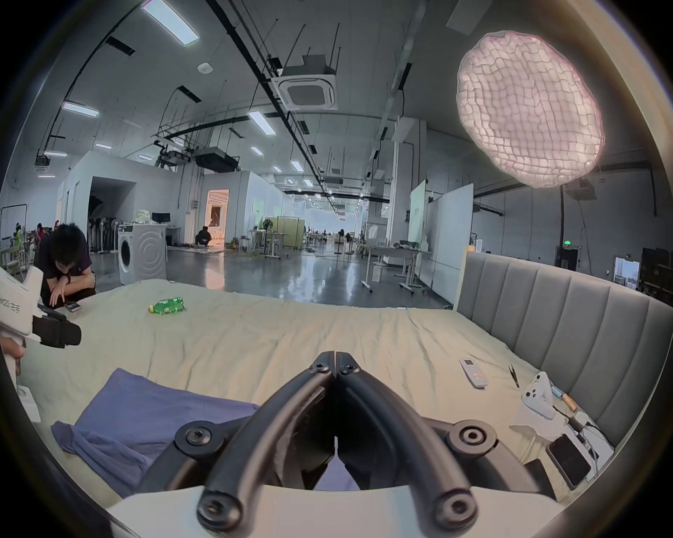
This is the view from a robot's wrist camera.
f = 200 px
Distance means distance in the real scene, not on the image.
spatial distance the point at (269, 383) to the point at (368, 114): 7.03 metres
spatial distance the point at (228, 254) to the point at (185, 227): 2.59 metres
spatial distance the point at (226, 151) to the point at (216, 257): 4.17 metres
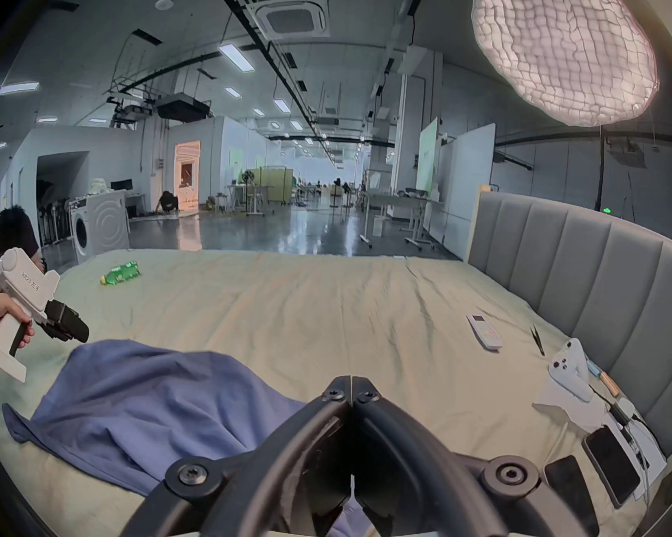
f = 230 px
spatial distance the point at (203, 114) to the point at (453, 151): 6.91 metres
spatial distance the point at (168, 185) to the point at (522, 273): 8.38 metres
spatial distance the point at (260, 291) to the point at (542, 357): 0.72 metres
